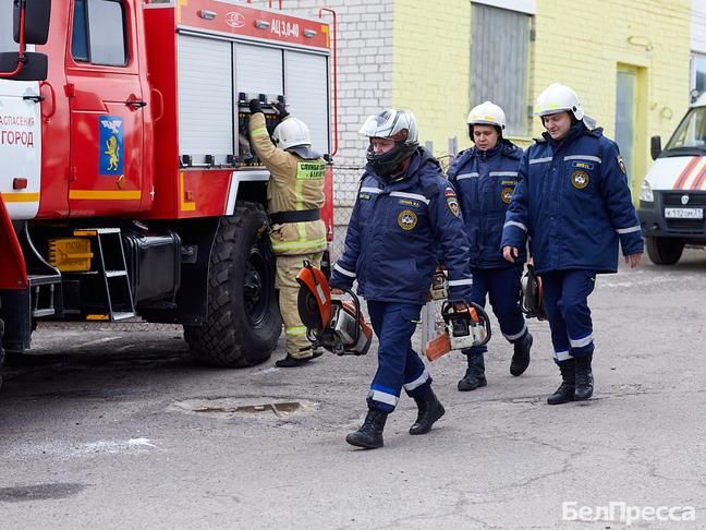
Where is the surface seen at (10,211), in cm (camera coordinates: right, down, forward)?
(-179, -28, 701)

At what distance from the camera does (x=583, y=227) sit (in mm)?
7656

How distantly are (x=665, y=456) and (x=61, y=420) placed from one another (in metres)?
3.32

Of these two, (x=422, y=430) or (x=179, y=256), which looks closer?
(x=422, y=430)

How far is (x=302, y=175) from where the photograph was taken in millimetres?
9320

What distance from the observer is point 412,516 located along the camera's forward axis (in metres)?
5.34

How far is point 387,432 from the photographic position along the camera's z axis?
718 centimetres

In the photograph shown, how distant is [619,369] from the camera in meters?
9.02

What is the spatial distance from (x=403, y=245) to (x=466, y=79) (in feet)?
35.7

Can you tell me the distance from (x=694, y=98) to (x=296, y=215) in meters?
10.4

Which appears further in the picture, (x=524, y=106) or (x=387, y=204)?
(x=524, y=106)

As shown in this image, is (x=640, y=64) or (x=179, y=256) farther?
(x=640, y=64)

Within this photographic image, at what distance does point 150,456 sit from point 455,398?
89.9 inches

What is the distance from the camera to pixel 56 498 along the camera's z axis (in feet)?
18.7

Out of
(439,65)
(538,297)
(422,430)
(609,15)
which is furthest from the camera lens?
(609,15)

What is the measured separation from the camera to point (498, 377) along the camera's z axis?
29.2 ft

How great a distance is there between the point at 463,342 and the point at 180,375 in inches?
111

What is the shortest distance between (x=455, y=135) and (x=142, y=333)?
23.2ft

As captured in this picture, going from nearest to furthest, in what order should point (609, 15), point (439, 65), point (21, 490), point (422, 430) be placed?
point (21, 490), point (422, 430), point (439, 65), point (609, 15)

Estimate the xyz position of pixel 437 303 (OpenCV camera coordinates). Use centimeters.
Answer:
(68, 31, 1086)

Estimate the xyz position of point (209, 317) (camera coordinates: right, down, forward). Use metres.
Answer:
(-0.97, 0.36, 9.06)

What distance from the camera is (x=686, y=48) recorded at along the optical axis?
2302cm

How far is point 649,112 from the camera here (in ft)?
72.8
